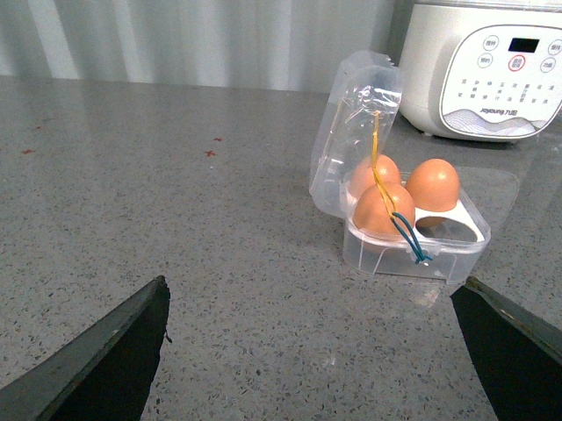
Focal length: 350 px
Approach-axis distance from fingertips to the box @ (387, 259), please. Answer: 11.7 centimetres
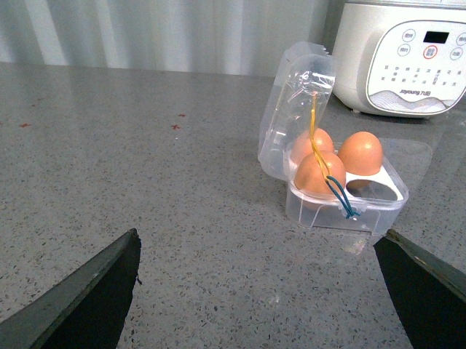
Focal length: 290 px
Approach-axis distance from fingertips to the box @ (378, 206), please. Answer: 10.9 centimetres
